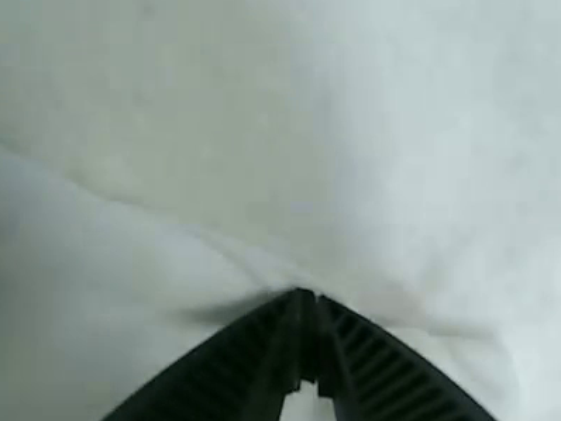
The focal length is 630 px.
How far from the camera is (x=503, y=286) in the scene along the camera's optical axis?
11.9 cm

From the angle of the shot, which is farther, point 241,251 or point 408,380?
point 241,251

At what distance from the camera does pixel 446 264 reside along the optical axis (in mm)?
119

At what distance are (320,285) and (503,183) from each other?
40 millimetres

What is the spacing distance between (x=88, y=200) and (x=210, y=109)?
2.9 cm

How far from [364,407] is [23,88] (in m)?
0.082

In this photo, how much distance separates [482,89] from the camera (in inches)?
4.23

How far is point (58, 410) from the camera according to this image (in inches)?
5.35

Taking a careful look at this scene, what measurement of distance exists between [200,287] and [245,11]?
0.052 metres

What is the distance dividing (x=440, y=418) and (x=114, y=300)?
2.65 inches

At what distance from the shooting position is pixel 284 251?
0.124 m

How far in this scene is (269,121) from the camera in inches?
4.54

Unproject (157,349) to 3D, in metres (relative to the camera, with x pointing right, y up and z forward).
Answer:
(-0.024, -0.028, 0.130)

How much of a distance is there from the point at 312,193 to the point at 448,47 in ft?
0.117

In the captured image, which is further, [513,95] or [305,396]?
[305,396]

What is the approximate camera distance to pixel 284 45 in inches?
4.34

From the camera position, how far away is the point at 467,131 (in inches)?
4.34

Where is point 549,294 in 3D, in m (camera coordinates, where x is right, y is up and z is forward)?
(0.052, -0.016, 0.118)

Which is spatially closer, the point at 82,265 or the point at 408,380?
the point at 408,380

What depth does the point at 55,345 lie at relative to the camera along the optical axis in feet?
0.433

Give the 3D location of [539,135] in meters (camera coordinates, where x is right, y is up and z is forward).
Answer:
(0.045, 0.013, 0.108)
